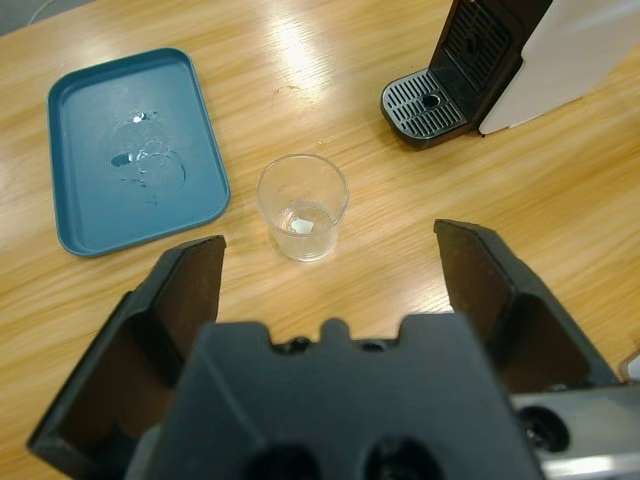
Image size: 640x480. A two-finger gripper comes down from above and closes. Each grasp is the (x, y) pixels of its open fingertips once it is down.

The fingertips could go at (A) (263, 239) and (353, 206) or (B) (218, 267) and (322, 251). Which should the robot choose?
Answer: A

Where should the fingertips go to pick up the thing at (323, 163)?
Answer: [[255, 220], [352, 212]]

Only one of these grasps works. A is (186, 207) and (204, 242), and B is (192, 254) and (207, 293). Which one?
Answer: A

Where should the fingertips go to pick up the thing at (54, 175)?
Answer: [[46, 171], [72, 163]]

